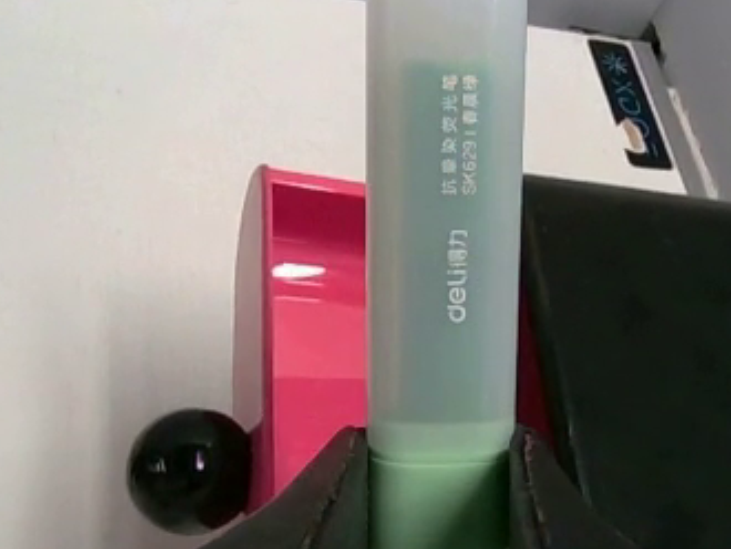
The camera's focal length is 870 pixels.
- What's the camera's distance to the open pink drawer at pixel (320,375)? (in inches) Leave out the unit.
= 10.2
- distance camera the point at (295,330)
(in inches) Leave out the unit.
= 10.4
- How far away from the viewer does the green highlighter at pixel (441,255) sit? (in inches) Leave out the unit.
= 5.2
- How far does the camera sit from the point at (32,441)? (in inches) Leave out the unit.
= 14.1
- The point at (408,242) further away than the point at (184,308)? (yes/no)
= no
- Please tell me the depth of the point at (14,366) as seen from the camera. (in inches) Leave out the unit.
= 14.7
